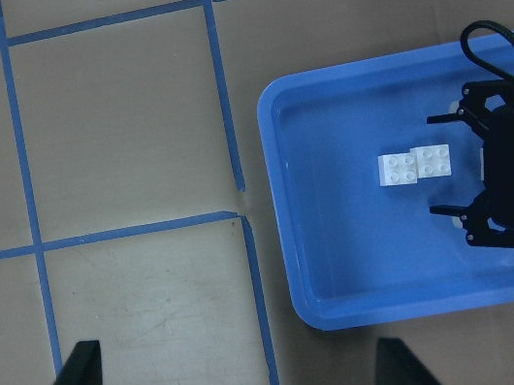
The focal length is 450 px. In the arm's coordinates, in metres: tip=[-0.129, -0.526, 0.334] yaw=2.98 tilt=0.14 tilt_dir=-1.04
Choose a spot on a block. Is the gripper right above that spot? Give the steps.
Block: pixel (396, 167)
Going straight down, the gripper lands at: (245, 234)
Offset right in the image ≈ 0.157 m
Offset up in the image ≈ 0.072 m
Image right, in the arm's axes = (cos(yaw), sin(yaw)) = (cos(2.98), sin(2.98)) = (-0.987, 0.161)
Image up, in the arm's axes = (-sin(yaw), cos(yaw)) = (-0.161, -0.987)
Move = offset right × image right + offset up × image up = 0.157 × (-0.987, 0.161) + 0.072 × (-0.161, -0.987) = (-0.167, -0.046) m
Goal = tip + move = (-0.129, -0.526) + (-0.167, -0.046) = (-0.296, -0.572) m
Distance to move = √((-0.167)² + (-0.046)²) = 0.173 m
Lined up (within 0.02 m)? 0.173 ≥ 0.02, so no
